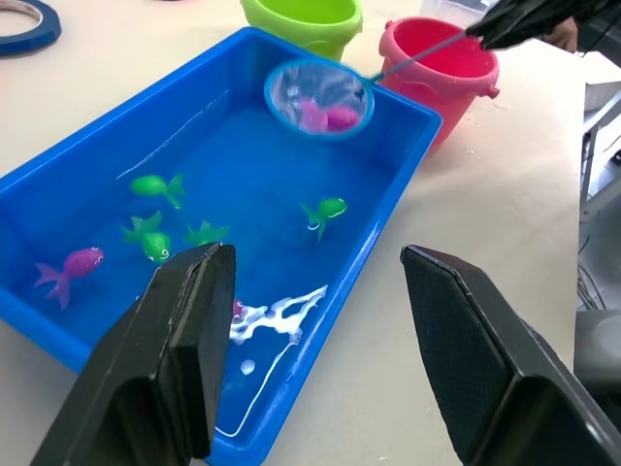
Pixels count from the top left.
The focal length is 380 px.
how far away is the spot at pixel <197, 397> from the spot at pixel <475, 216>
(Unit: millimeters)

My estimate is 364 millimeters.

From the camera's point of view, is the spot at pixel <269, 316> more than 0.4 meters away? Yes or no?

no

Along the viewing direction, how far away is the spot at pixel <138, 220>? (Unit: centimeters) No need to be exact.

Roughly 26 centimeters.

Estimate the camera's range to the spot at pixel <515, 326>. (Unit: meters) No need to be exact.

Roughly 0.06 meters.

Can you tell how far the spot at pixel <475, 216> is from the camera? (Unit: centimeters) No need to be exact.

It's about 37 centimeters away.

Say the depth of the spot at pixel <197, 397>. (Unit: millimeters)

It's about 61 millimeters away.

